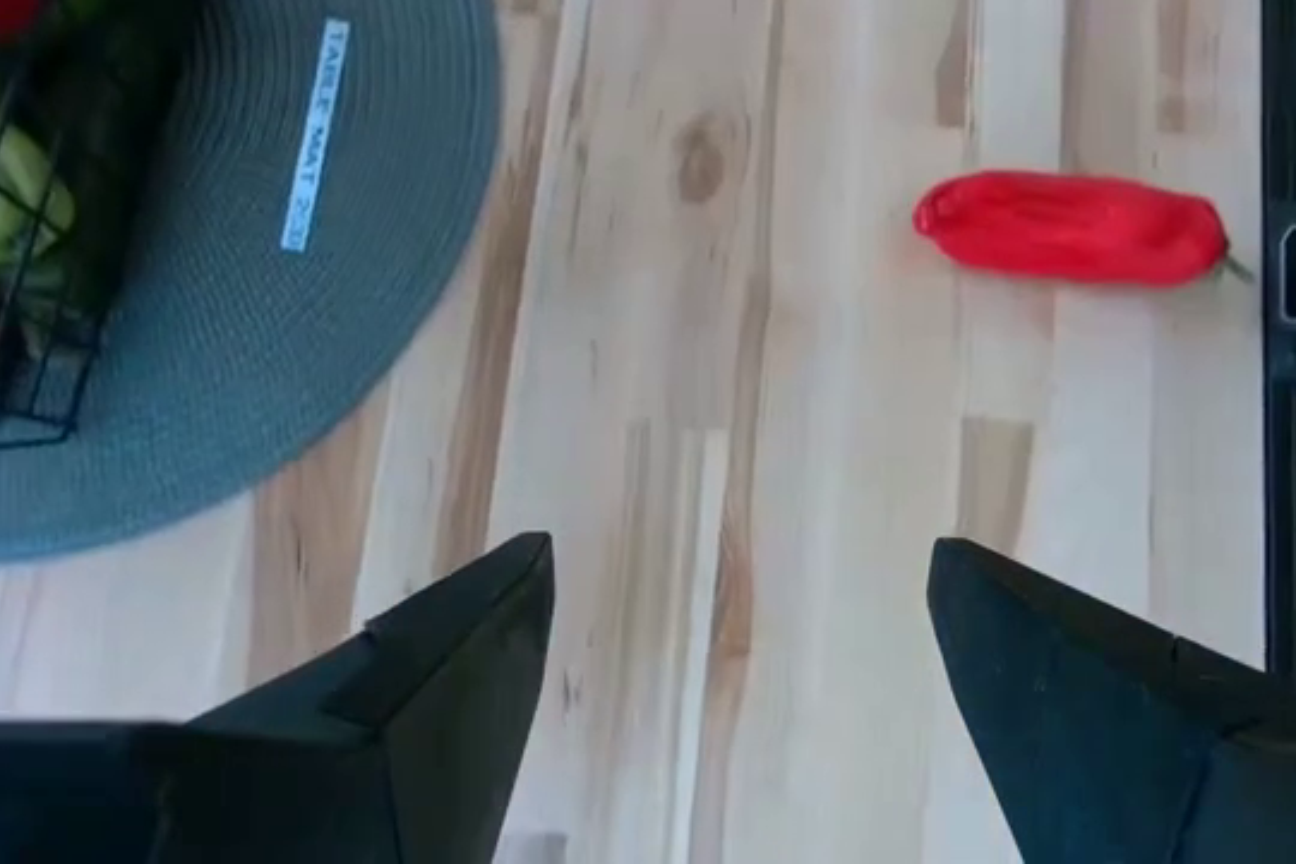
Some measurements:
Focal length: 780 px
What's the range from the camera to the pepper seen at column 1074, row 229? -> Measured from the camera, the pepper seen at column 1074, row 229 is 29.7 cm away.
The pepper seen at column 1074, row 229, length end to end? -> The estimated length of the pepper seen at column 1074, row 229 is 12.2 cm.
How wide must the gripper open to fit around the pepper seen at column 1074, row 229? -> The width of the pepper seen at column 1074, row 229 is 4.0 cm.
